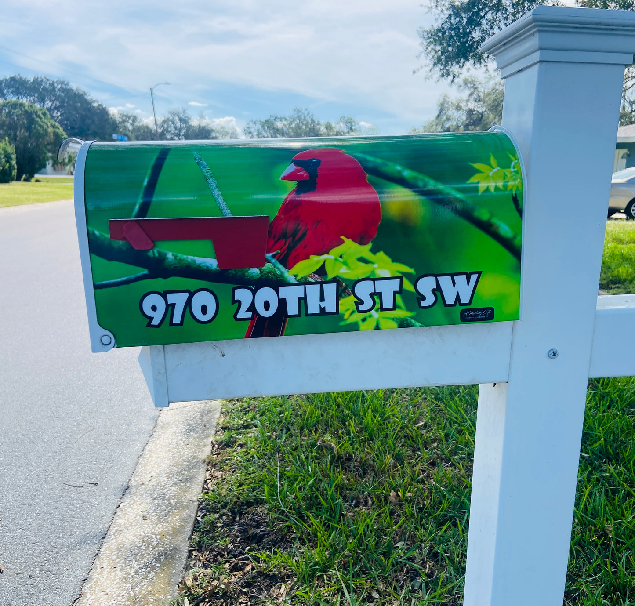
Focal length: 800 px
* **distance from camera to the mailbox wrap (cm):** 88.6
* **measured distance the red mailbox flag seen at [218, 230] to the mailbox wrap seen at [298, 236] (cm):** 8.7
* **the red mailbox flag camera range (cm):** 87.1
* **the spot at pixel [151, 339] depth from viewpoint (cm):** 89.5
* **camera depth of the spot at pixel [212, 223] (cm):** 87.0
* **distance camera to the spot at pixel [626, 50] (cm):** 90.2
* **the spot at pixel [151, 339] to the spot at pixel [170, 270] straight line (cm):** 8.2
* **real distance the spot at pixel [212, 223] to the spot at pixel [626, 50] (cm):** 50.4
